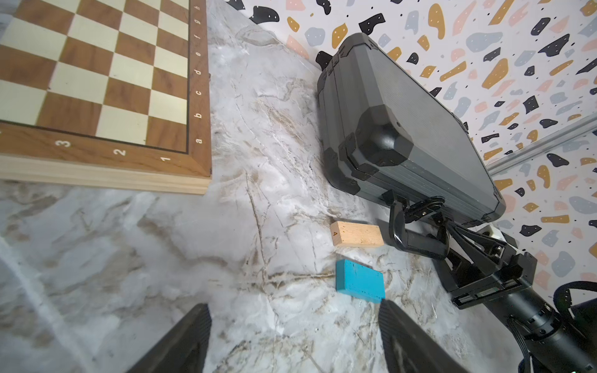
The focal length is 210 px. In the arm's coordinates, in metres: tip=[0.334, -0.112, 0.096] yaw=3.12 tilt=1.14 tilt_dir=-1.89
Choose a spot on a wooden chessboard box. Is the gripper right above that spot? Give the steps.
Wooden chessboard box: at (104, 74)
Spot straight below the gripper: (234, 324)
Gap right in the picture: about -0.130 m
Gap up in the picture: about 0.141 m
Picture right, in the arm's axes = (cos(yaw), sin(yaw)) = (cos(3.12), sin(3.12)) = (-1.000, 0.022)
Picture up, in the arm's axes = (-sin(yaw), cos(yaw)) = (-0.022, -1.000)
Move = gap right * picture right + gap up * picture up = -0.130 * (-1.000, 0.022) + 0.141 * (-0.022, -1.000) = (0.127, -0.144) m
Goal = tip + move = (0.334, -0.112) + (0.127, -0.144) = (0.461, -0.256) m
Length of the move = sqrt(0.127^2 + (-0.144)^2) = 0.192 m
Lined up (within 0.02 m)? 0.192 >= 0.02, so no
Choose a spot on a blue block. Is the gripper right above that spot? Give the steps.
Blue block: at (359, 281)
Spot straight below the gripper: (234, 324)
Gap right in the picture: about 0.123 m
Gap up in the picture: about 0.039 m
Picture right, in the arm's axes = (cos(yaw), sin(yaw)) = (cos(3.12), sin(3.12)) = (-1.000, 0.022)
Picture up, in the arm's axes = (-sin(yaw), cos(yaw)) = (-0.022, -1.000)
Move = gap right * picture right + gap up * picture up = 0.123 * (-1.000, 0.022) + 0.039 * (-0.022, -1.000) = (-0.124, -0.036) m
Goal = tip + move = (0.334, -0.112) + (-0.124, -0.036) = (0.210, -0.148) m
Length of the move = sqrt((-0.124)^2 + (-0.036)^2) = 0.129 m
Lined up (within 0.02 m)? 0.129 >= 0.02, so no
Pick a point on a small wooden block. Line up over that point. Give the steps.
Small wooden block: at (351, 235)
Spot straight below the gripper: (234, 324)
Gap right in the picture: about 0.120 m
Gap up in the picture: about 0.087 m
Picture right, in the arm's axes = (cos(yaw), sin(yaw)) = (cos(3.12), sin(3.12)) = (-1.000, 0.022)
Picture up, in the arm's axes = (-sin(yaw), cos(yaw)) = (-0.022, -1.000)
Move = gap right * picture right + gap up * picture up = 0.120 * (-1.000, 0.022) + 0.087 * (-0.022, -1.000) = (-0.122, -0.084) m
Goal = tip + move = (0.334, -0.112) + (-0.122, -0.084) = (0.212, -0.196) m
Length of the move = sqrt((-0.122)^2 + (-0.084)^2) = 0.148 m
Lined up before the move (within 0.02 m)? 0.148 >= 0.02, so no
